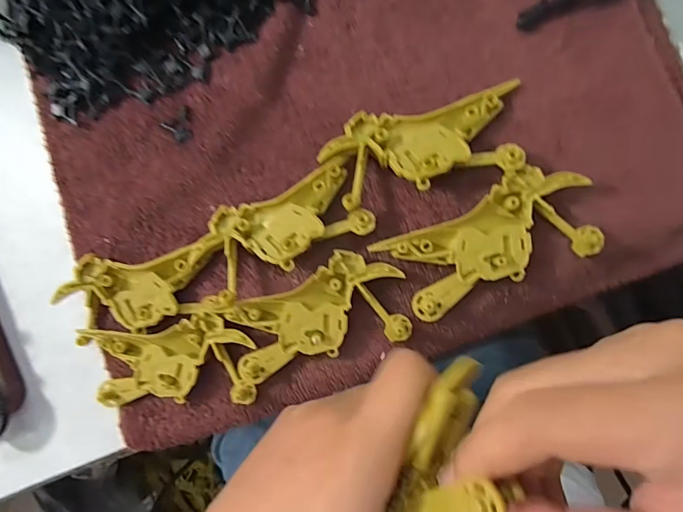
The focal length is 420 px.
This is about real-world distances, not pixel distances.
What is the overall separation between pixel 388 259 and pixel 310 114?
94 mm

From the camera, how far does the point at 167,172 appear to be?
243 millimetres

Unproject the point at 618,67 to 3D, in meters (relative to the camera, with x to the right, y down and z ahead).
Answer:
(0.141, -0.096, 0.219)

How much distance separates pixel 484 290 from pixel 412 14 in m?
0.16

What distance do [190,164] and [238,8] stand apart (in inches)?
3.64

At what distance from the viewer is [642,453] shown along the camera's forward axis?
10.3 centimetres

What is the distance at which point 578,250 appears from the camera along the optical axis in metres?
0.21

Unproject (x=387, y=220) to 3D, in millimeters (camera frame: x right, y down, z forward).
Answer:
(25, -20, 233)

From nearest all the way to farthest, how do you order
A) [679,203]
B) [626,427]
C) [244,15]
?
[626,427] < [679,203] < [244,15]

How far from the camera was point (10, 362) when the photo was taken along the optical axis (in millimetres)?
259

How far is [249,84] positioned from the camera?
23.8 cm

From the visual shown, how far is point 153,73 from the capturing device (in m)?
0.25

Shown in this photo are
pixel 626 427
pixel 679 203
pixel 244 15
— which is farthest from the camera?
pixel 244 15

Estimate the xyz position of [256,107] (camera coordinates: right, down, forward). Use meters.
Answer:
(-0.049, -0.085, 0.238)

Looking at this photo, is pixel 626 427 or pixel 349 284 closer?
pixel 626 427

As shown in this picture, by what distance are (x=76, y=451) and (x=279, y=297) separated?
0.17 m

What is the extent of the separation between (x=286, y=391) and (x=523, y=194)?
0.17 meters

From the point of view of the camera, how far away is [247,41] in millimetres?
244

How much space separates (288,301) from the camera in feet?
0.75

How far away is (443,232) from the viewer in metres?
0.22

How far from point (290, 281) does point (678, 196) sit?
20.3cm

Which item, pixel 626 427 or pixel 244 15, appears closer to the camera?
pixel 626 427

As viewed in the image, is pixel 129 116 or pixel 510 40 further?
pixel 129 116
